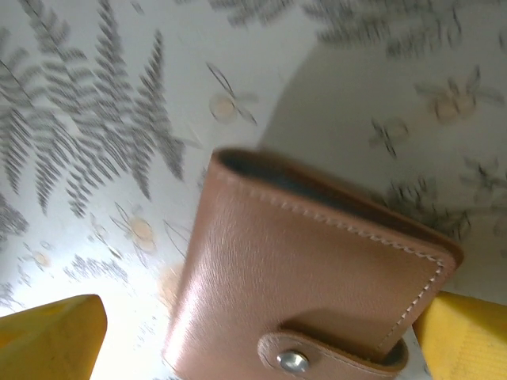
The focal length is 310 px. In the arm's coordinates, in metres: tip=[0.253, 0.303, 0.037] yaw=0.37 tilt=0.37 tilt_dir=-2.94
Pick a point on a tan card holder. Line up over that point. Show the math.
Tan card holder: at (306, 280)
Going straight down, the gripper lands at: (259, 307)
Gap right in the image ≈ 0.014 m
Gap up in the image ≈ 0.013 m
Image right, in the arm's axes = (cos(yaw), sin(yaw)) = (cos(0.37), sin(0.37)) = (0.932, 0.362)
Image up, in the arm's axes = (-sin(yaw), cos(yaw)) = (-0.362, 0.932)
Move = gap right × image right + gap up × image up = 0.014 × (0.932, 0.362) + 0.013 × (-0.362, 0.932) = (0.008, 0.017) m
New position = tip + move = (0.253, 0.303) + (0.008, 0.017) = (0.261, 0.320) m
Distance to move = √(0.008² + 0.017²) = 0.019 m
Lined up before the move (within 0.02 m)? 0.019 < 0.02, so yes
